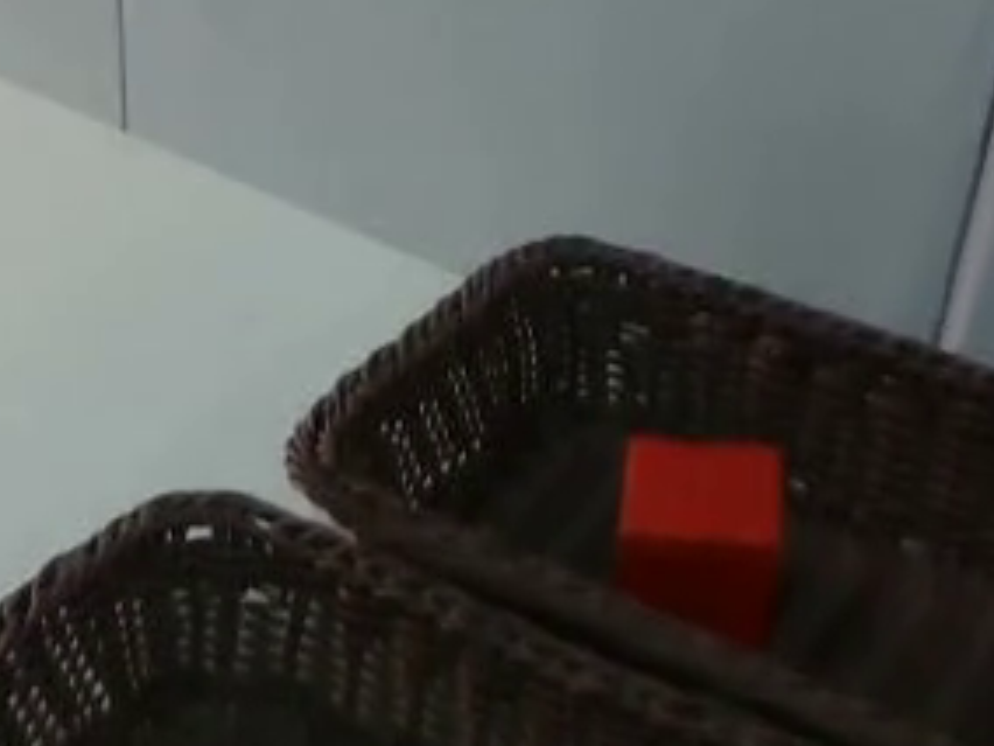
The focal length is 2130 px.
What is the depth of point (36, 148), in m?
0.977
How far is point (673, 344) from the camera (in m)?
0.768
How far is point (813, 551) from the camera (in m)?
0.731
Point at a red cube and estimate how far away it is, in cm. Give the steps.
Position in the image: (705, 502)
Endpoints: (622, 531), (782, 547)
Apparent size = sqrt((782 - 622)^2 + (547 - 531)^2) = 161 px
Physical size: about 4.8 cm
Distance from the camera = focal length * physical size / apparent size = 2130 * 4.8 / 161 = 63.5 cm
